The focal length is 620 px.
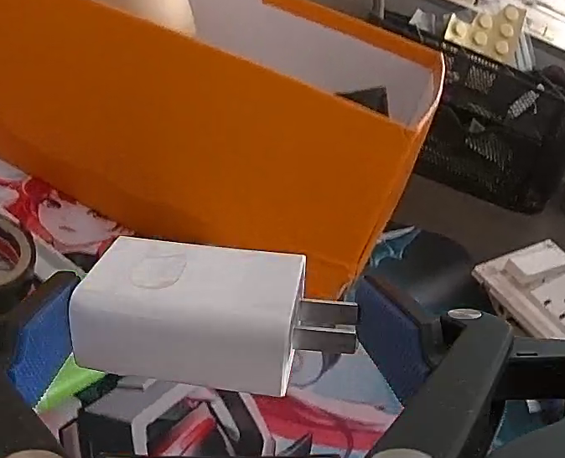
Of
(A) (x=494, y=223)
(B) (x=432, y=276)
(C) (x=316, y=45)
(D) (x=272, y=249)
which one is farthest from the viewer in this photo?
(A) (x=494, y=223)

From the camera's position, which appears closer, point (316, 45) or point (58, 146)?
point (58, 146)

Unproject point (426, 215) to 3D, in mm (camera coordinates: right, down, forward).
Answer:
(102, -8, 438)

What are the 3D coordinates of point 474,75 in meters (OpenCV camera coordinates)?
(0.151, -0.115, 0.463)

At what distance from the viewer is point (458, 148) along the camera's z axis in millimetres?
493

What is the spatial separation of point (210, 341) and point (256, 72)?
148 mm

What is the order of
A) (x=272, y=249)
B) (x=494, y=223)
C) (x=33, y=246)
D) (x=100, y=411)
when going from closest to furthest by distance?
1. (x=100, y=411)
2. (x=33, y=246)
3. (x=272, y=249)
4. (x=494, y=223)

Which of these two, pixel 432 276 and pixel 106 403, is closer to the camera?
pixel 106 403

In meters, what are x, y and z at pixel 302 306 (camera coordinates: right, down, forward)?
(0.004, 0.017, 0.136)

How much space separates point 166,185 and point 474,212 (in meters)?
0.280

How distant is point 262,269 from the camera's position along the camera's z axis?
14.0 centimetres

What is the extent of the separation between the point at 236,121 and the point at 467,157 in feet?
0.962

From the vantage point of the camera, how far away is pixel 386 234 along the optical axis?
1.266ft

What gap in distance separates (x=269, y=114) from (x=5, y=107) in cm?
14.1

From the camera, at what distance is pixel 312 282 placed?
0.277 metres

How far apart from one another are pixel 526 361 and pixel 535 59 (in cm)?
51.5

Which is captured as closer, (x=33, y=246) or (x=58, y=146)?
(x=33, y=246)

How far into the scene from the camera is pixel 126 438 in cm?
20.0

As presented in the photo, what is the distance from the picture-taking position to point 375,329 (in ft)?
0.413

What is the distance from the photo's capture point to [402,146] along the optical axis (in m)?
0.242

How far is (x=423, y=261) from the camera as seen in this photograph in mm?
369

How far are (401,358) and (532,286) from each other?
253 mm

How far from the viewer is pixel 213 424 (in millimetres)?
219
